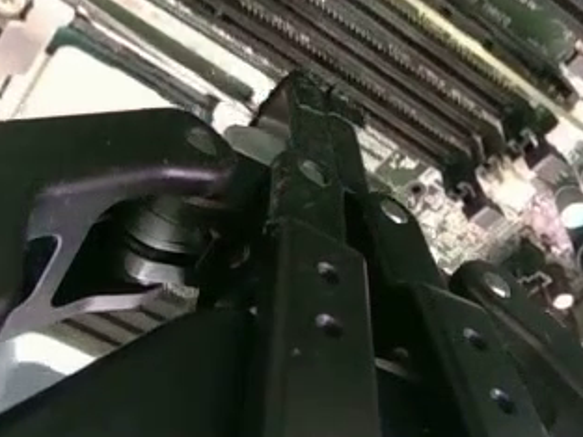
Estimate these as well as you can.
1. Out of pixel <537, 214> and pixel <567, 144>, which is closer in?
pixel <567, 144>
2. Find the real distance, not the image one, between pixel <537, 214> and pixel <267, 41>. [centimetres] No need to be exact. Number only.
9
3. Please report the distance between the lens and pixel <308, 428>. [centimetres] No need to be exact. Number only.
7
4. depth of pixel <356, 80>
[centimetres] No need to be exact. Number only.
18
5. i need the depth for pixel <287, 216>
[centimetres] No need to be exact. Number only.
10
